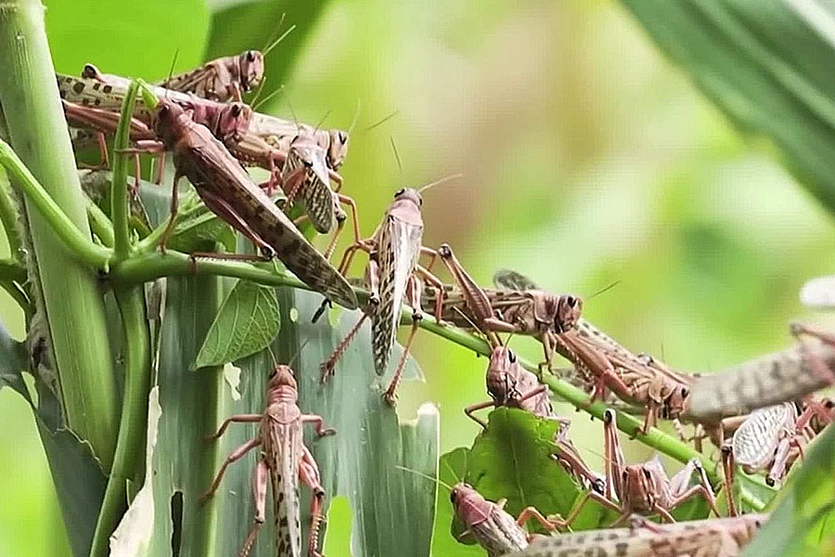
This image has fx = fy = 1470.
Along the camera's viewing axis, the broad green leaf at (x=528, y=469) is 0.486 metres out.
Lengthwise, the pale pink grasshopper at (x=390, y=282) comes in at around 0.071 metres.
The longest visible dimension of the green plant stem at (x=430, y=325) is 0.216 metres.
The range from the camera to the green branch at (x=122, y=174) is 0.424 metres.
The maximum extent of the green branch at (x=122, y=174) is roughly 0.051 metres.
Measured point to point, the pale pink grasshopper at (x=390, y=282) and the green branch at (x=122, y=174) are 0.102 metres apart.
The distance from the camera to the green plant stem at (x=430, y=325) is 0.495 metres.
